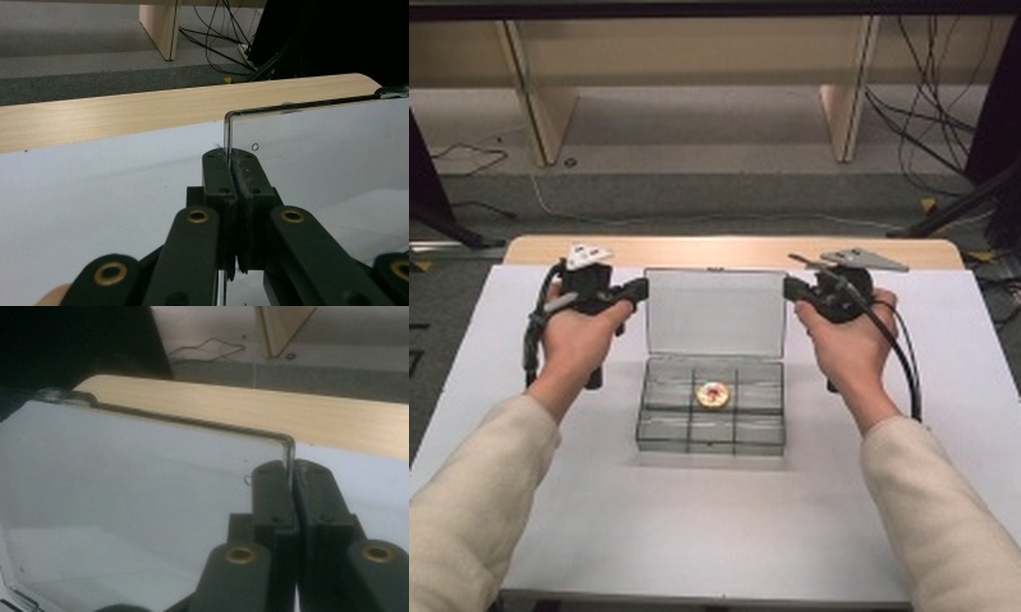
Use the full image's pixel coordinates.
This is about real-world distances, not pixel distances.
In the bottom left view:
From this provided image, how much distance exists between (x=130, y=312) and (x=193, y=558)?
1140 mm

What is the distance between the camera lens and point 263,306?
163.6cm

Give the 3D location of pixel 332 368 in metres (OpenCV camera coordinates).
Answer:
(0.548, -0.388, 1.601)

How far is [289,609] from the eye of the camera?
78 millimetres

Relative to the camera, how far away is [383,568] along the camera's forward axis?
6.1cm

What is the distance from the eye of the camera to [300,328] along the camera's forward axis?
1.955 metres

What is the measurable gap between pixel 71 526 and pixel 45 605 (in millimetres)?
65

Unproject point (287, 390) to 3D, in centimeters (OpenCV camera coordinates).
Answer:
(35.1, -28.9, 158.6)

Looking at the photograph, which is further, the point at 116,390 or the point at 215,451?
the point at 116,390

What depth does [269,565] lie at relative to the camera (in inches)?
2.63

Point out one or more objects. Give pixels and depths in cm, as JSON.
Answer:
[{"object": "lid", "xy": [135, 494], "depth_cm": 17.3}]

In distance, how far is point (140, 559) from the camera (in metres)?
0.181

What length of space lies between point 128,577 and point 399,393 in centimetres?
143.0

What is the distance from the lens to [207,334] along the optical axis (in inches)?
86.05

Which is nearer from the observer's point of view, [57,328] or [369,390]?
[57,328]

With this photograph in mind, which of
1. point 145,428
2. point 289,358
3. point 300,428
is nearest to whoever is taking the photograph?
point 145,428

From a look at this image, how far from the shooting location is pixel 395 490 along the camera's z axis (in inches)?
10.35

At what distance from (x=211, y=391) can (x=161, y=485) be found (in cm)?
32.7
